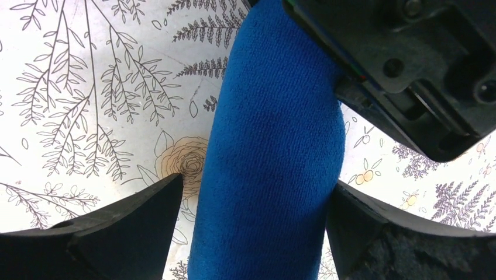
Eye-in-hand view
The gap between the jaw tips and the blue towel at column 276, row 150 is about 2.1 inches.
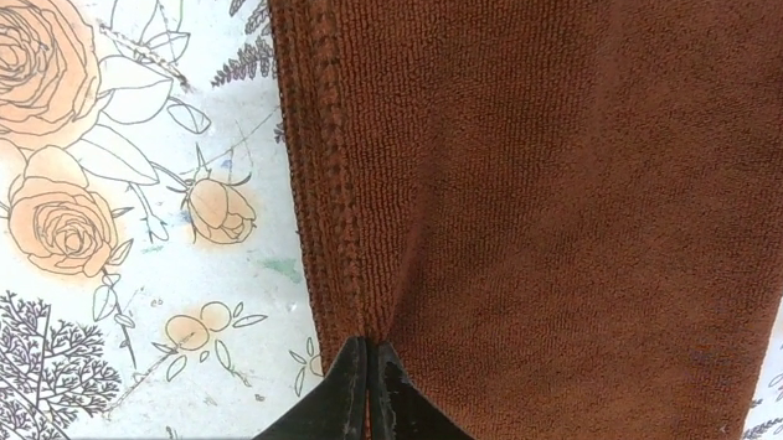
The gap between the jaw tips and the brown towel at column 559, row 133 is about 3.0 inches.
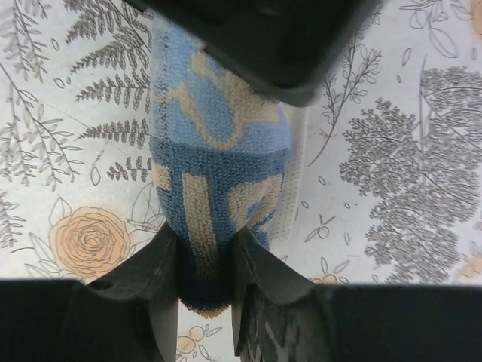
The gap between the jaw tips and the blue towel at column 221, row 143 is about 2.0 inches.
